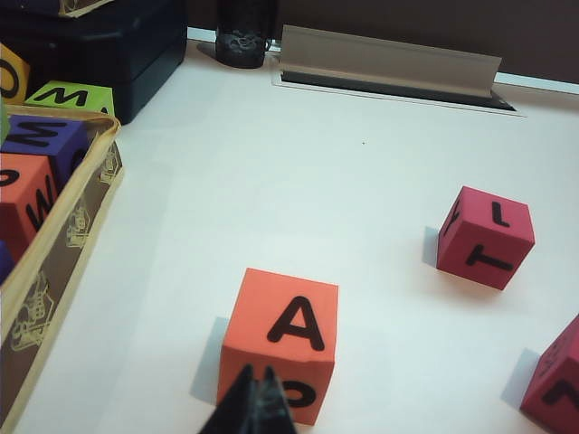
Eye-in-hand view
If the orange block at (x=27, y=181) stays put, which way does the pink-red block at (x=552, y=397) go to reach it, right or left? left
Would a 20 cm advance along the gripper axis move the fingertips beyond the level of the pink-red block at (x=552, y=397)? Yes
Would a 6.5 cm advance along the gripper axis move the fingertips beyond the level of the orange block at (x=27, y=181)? No
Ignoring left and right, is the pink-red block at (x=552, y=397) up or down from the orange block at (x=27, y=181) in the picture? down
